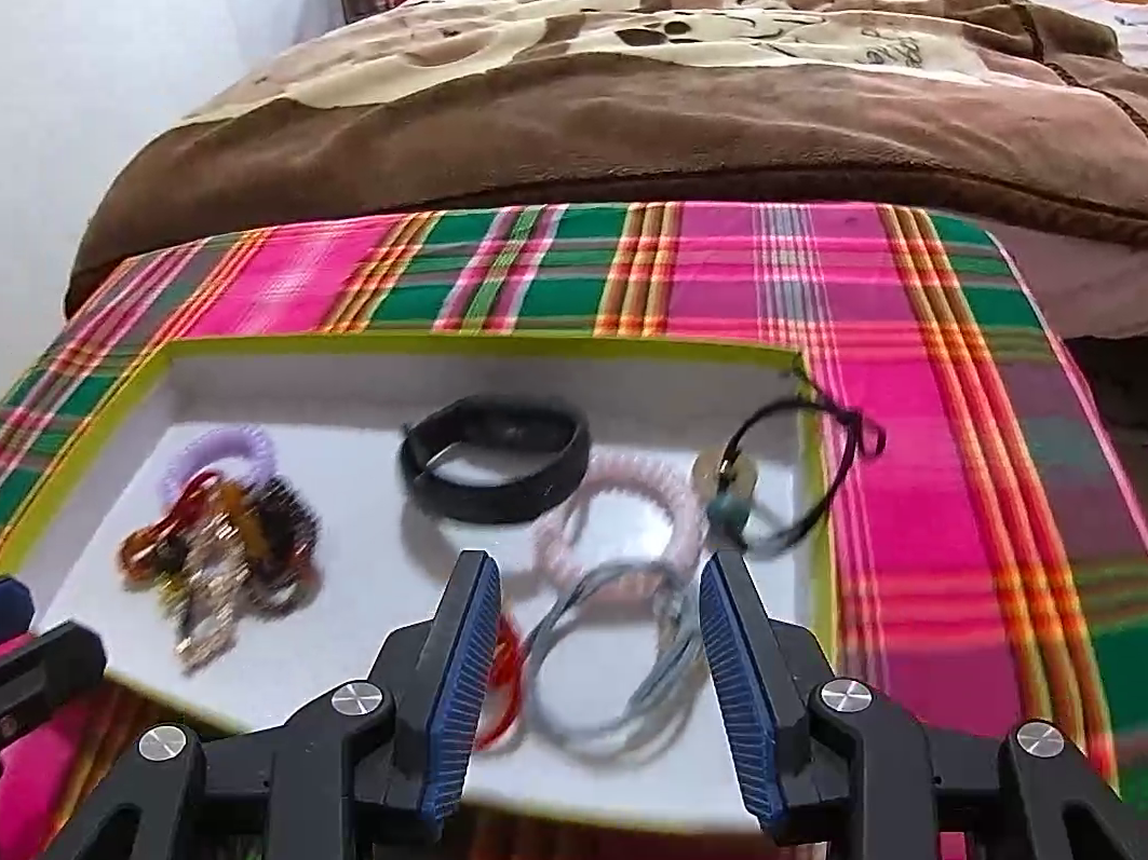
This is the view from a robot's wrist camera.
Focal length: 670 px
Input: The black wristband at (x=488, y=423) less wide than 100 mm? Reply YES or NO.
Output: YES.
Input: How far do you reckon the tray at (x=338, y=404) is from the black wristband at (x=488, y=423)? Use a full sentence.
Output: The distance separating the tray at (x=338, y=404) and the black wristband at (x=488, y=423) is roughly 78 mm.
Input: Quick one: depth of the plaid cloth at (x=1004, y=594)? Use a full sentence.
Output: The distance between the camera and the plaid cloth at (x=1004, y=594) comes out to 168 mm.
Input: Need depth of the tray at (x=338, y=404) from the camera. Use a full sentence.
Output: Seen from the camera, the tray at (x=338, y=404) lies at a depth of 263 mm.
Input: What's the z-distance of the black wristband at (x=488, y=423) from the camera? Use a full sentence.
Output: Looking through the camera, the black wristband at (x=488, y=423) is about 228 mm away.
